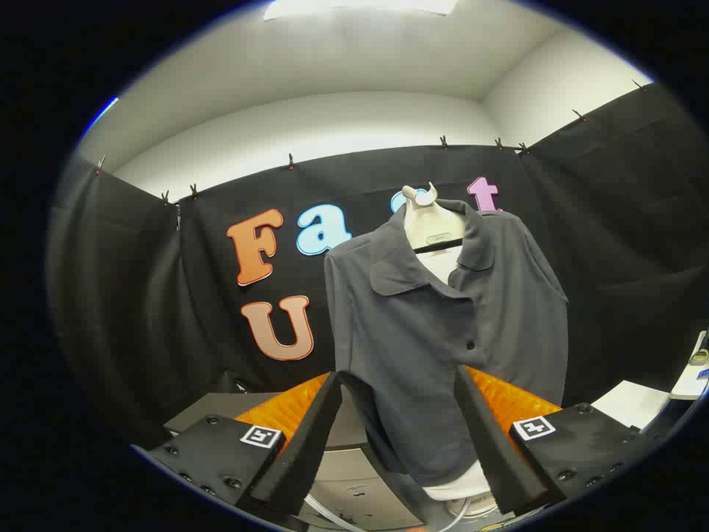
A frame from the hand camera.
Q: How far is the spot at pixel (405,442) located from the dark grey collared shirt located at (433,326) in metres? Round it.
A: 0.28
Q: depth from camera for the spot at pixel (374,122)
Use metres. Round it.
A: 1.52
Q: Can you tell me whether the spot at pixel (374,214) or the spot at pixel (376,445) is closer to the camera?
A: spot at pixel (376,445)
